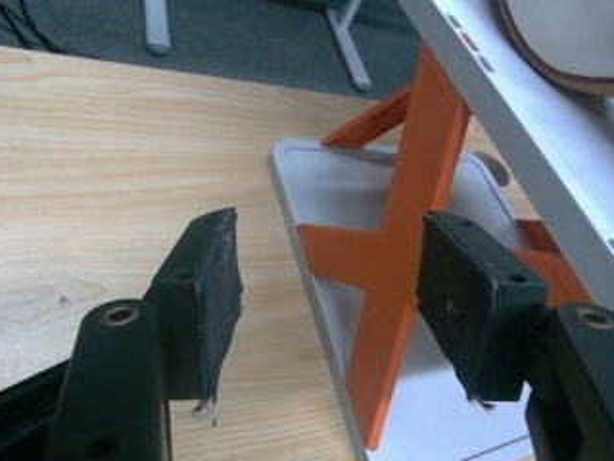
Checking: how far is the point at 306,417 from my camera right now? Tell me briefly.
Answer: Somewhere near 0.233 m.
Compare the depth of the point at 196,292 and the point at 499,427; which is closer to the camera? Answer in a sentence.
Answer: The point at 196,292 is in front.
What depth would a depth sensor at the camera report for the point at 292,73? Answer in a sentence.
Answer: The depth is 1.494 m.
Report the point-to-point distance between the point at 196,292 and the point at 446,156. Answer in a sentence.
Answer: I get 0.132 m.
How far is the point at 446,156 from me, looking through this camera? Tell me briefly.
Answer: Maybe 0.173 m.
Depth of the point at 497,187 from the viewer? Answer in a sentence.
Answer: It's roughly 0.432 m from the lens.
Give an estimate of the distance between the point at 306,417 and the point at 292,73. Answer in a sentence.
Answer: I'd say 1.427 m.
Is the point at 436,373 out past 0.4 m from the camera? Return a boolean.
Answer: false
